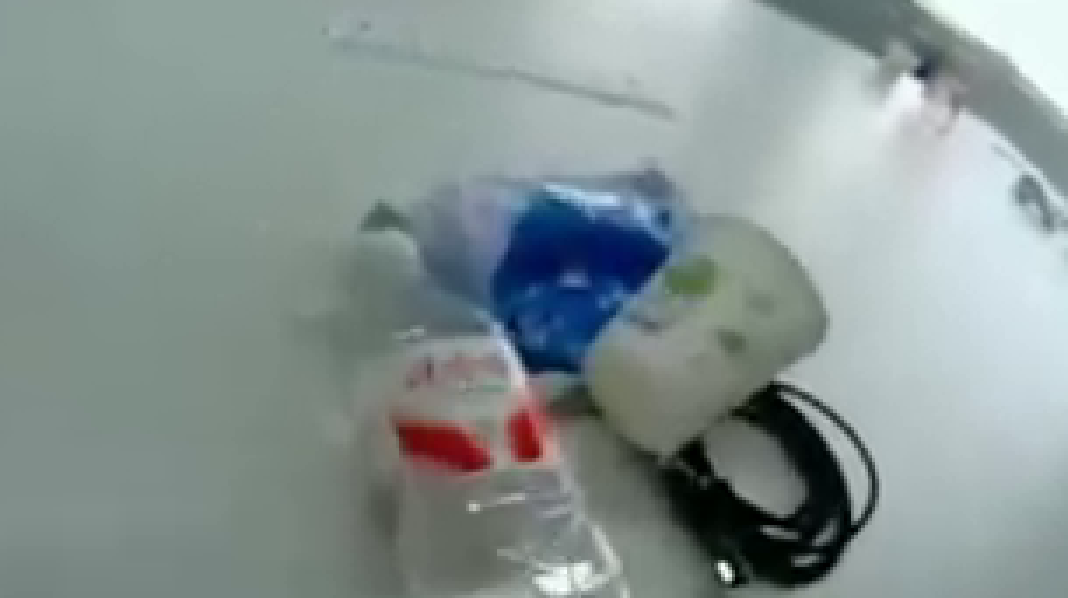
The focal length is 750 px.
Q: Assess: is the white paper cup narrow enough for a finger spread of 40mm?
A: nope
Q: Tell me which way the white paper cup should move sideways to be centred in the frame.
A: left
